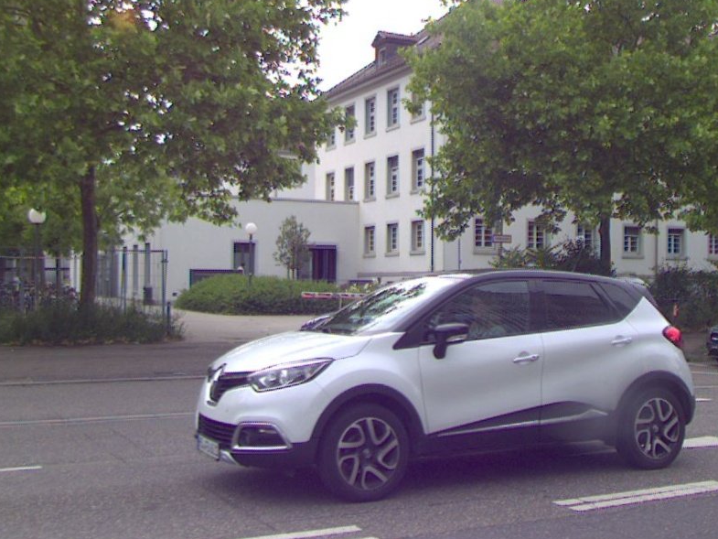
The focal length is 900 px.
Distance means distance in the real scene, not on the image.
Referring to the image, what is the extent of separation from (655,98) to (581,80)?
182 centimetres

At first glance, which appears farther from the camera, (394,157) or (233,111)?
(394,157)

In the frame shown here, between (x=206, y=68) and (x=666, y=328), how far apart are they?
1072 cm

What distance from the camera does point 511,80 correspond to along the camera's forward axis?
25.2 meters

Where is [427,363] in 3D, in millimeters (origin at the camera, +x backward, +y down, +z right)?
(-6321, 634, 486)

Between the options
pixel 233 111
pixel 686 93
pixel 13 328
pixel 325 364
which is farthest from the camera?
pixel 686 93

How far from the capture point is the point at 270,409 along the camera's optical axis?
21.0ft

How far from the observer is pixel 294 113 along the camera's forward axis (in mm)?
17344

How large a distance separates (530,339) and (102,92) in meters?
11.1

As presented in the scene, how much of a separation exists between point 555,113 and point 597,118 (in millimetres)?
1356

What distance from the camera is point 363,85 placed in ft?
155

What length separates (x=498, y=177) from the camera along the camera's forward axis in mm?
25768

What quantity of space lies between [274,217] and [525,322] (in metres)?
39.5

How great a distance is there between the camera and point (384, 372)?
6161 millimetres

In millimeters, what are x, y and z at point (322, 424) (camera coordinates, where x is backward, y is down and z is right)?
(-6078, 1005, -247)

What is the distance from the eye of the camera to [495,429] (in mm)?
6534

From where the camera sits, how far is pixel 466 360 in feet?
21.3

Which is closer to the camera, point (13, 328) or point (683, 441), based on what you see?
point (683, 441)

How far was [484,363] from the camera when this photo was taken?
654 centimetres

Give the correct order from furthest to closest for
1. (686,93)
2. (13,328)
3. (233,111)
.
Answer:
(686,93) → (13,328) → (233,111)

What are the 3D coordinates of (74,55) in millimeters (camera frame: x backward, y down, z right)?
(-16914, -3842, -5310)

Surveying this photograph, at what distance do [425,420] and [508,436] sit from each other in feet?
2.39

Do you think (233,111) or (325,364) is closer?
(325,364)
